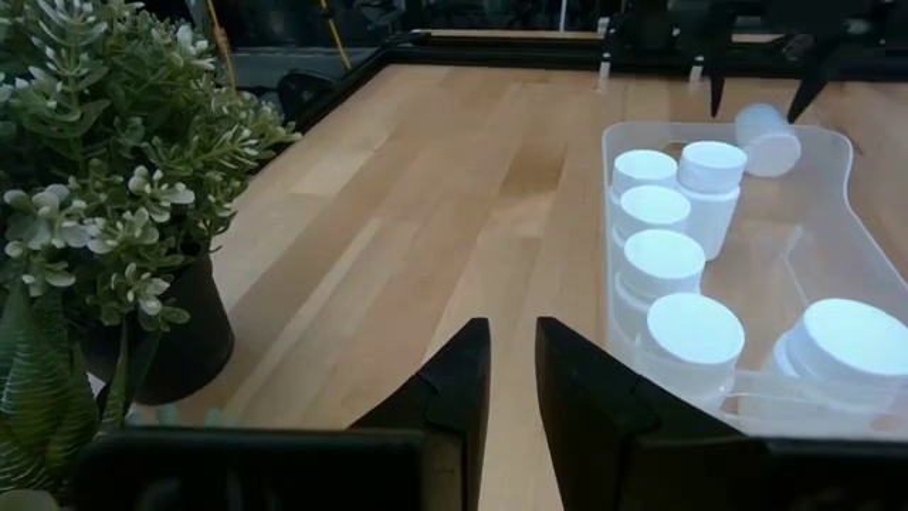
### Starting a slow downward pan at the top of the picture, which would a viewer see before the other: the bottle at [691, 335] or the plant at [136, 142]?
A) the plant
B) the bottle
A)

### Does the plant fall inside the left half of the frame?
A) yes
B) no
A)

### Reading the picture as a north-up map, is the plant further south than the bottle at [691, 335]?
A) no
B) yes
A)

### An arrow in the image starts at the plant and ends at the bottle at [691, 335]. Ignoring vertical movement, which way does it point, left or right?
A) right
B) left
A)

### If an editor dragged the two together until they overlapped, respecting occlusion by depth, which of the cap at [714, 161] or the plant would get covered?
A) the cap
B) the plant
A)

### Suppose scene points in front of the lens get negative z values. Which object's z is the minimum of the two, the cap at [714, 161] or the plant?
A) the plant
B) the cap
B)

